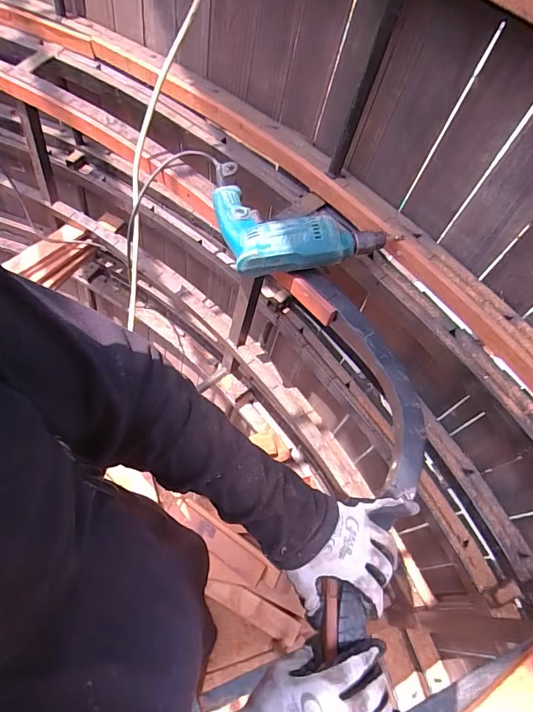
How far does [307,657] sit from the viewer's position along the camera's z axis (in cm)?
39.3

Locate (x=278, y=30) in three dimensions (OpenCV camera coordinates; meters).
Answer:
(0.016, -0.524, 0.709)

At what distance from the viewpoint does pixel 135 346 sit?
35.4 cm

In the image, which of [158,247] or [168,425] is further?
[158,247]

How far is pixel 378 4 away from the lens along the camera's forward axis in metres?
0.563

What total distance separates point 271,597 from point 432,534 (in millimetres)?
493

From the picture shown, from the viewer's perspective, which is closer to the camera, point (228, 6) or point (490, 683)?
point (490, 683)

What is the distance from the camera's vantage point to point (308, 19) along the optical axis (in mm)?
675

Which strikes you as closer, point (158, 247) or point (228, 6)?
point (228, 6)

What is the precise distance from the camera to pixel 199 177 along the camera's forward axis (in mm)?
718

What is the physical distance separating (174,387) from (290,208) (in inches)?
18.09

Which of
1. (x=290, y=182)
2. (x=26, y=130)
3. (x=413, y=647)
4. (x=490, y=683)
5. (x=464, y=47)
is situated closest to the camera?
(x=490, y=683)

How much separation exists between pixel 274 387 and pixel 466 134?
1.656 feet

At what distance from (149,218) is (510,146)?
762 mm

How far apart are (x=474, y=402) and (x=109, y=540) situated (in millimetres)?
586

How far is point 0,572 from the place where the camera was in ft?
0.503

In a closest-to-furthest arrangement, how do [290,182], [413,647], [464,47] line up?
[464,47], [290,182], [413,647]

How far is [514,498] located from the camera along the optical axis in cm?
66.0

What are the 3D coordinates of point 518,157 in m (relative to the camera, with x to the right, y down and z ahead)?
(0.300, -0.236, 0.533)

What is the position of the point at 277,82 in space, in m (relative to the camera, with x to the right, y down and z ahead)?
(0.015, -0.465, 0.741)

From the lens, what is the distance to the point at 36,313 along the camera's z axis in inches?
10.21

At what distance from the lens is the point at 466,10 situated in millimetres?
497

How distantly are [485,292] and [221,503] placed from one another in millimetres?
465
